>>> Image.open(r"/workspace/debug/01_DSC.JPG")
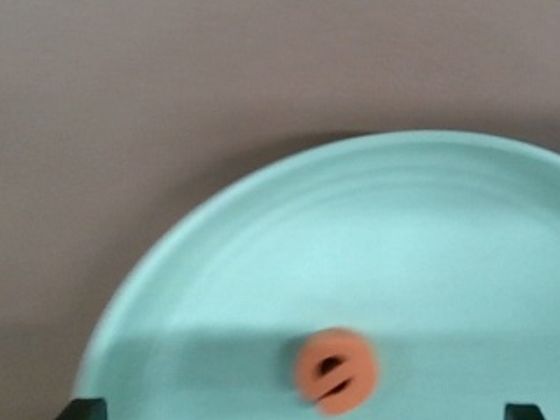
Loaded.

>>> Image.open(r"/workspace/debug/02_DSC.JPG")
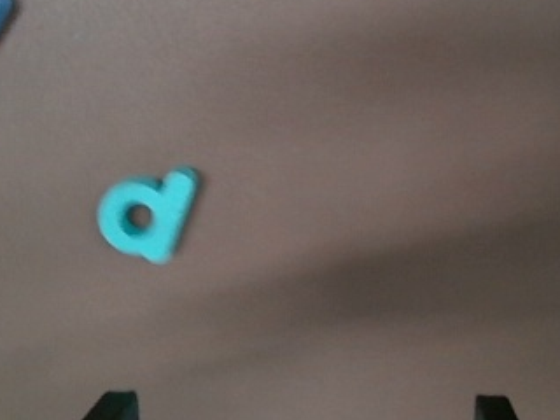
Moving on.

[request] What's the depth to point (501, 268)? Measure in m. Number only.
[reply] 0.225
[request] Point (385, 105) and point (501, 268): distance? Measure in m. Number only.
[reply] 0.069
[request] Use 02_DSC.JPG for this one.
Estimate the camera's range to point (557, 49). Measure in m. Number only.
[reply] 0.198
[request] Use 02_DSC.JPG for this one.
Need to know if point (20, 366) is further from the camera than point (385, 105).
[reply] Yes.
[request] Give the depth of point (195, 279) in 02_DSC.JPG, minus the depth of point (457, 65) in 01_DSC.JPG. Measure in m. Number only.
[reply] 0.038
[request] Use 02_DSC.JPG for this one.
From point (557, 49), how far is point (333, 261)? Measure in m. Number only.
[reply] 0.099
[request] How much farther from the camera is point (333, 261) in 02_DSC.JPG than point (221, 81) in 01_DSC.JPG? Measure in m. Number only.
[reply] 0.030
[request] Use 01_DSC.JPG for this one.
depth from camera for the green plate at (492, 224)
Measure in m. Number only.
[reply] 0.202
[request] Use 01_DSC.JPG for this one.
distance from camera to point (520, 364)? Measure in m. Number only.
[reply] 0.218
